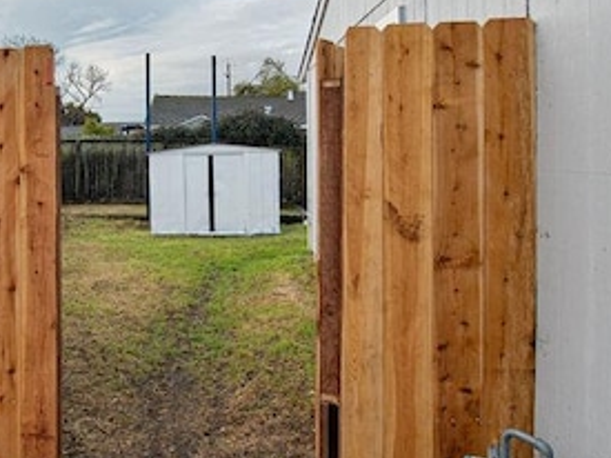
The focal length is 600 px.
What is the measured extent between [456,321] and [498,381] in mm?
292

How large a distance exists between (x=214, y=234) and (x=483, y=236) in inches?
360

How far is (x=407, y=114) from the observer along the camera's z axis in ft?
8.53

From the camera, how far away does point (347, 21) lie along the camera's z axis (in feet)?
25.4

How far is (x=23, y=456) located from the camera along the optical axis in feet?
8.34

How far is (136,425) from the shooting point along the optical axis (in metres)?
3.45

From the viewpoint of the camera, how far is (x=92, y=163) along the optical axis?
51.5ft

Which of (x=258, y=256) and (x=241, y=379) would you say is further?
(x=258, y=256)

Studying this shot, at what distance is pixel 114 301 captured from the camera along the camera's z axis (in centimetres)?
597

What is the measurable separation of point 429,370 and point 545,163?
945 mm

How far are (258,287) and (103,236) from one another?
4.87 m

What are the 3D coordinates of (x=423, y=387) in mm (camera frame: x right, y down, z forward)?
(440, 627, 2719)

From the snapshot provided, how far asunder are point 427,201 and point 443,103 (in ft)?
1.32

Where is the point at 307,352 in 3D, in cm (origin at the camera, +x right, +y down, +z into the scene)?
(-3, 89, 470)

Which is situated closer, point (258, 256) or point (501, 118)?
point (501, 118)

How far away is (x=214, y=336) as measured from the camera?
16.8 ft

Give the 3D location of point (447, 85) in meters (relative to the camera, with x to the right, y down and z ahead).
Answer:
(0.55, -0.59, 2.60)

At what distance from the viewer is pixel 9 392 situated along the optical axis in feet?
8.18

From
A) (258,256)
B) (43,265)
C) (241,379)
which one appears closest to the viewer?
(43,265)

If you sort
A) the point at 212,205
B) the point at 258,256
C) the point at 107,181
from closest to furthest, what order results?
the point at 258,256 → the point at 212,205 → the point at 107,181

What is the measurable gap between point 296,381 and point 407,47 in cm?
242

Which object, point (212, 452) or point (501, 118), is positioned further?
point (212, 452)

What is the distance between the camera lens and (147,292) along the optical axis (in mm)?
6475
